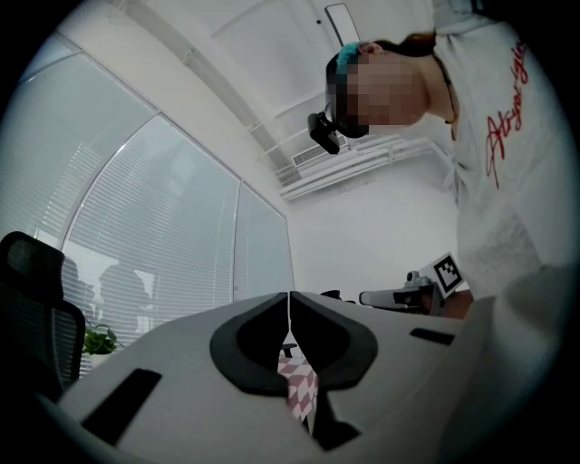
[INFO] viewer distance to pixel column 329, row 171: 205.0 cm
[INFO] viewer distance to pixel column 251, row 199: 160.0 cm
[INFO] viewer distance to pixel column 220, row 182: 120.2 cm
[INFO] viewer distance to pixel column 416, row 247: 148.9 cm
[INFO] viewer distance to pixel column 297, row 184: 227.9 cm
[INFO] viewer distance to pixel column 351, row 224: 206.2 cm
